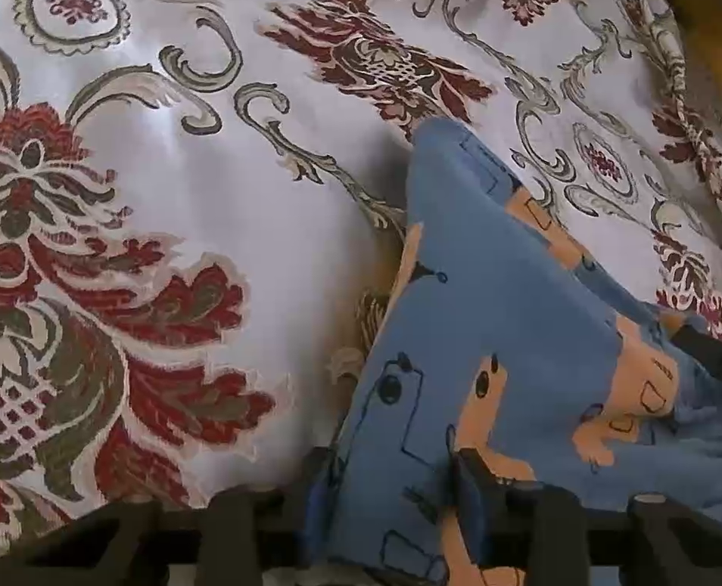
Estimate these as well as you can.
The actual distance between point x=329, y=29 and point x=539, y=56 is close to 25.1 cm.
The depth of point x=340, y=90 is 30.3 cm.
From the viewpoint of this photo, point x=720, y=209 is 44.2 cm away.
Between point x=720, y=209 and point x=440, y=105, the distance is 30.2 cm.
Seen from the camera, point x=467, y=11 lies at a depth of 46.9 cm.
The picture puts point x=100, y=66 at a depth of 21.5 cm.
Point x=539, y=56 sits 49.8 cm from the camera.
